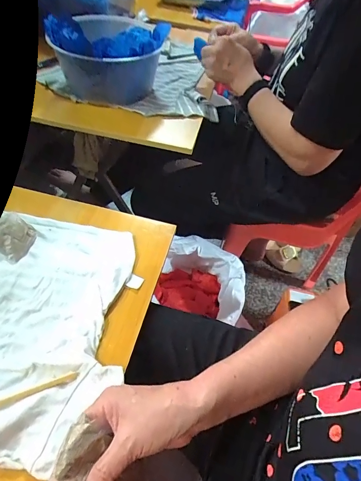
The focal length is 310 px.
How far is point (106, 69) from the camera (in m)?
0.605
